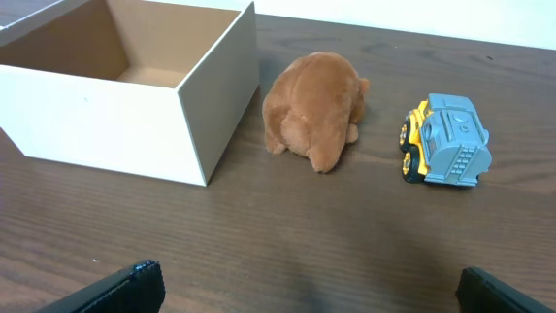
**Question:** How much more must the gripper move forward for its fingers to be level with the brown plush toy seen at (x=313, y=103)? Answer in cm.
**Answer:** 20.1 centimetres

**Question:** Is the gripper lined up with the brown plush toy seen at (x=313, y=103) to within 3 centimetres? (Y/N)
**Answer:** Y

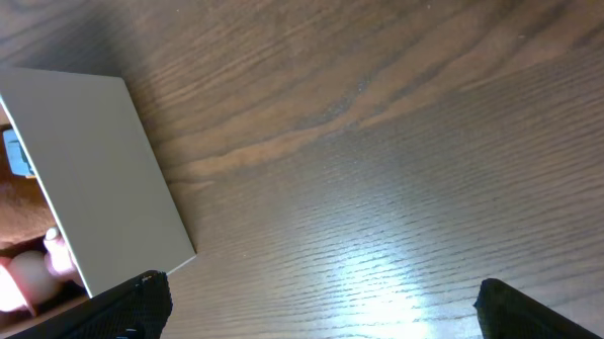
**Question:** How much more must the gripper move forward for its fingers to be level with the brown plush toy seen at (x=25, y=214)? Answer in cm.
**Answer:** 18.4 centimetres

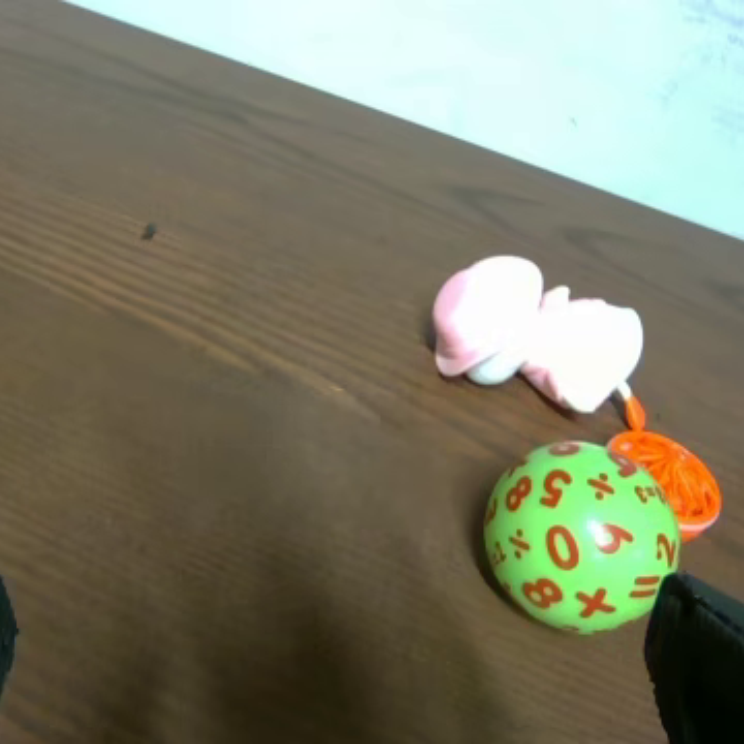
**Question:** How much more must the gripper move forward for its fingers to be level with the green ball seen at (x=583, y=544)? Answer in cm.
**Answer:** 9.6 centimetres

